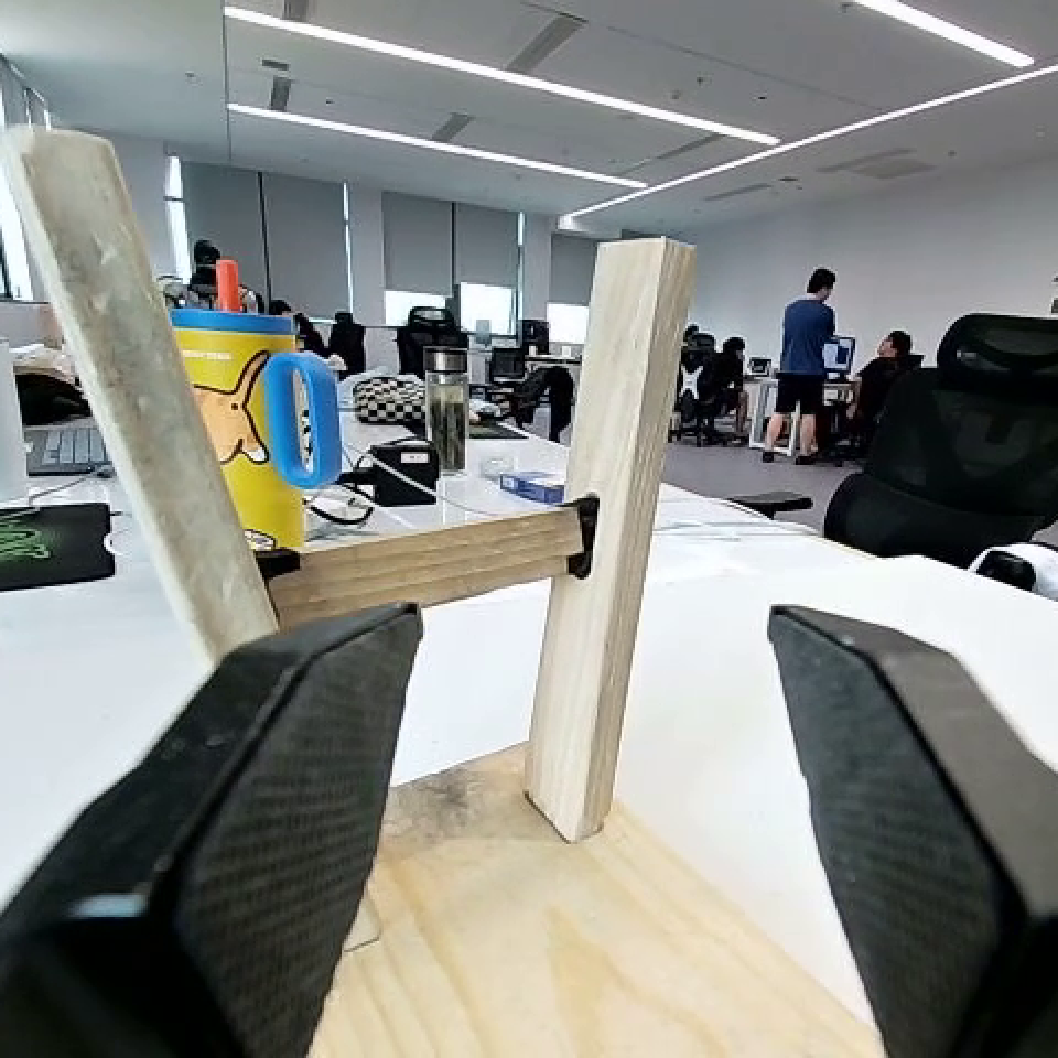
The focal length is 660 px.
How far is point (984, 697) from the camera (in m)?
0.068
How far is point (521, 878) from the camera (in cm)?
23.0
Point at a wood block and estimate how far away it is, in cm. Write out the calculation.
Position in the image: (644, 281)
Edge pixels: (565, 835), (649, 242)
Size in pixels = √((649 − 565)² + (835 − 242)²) = 599 px
Actual size ≈ 21.5 cm
Distance from the camera = focal length × actual size ÷ size in pixels = 660 × 21.5 ÷ 599 = 23.7 cm
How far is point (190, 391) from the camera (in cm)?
15.5
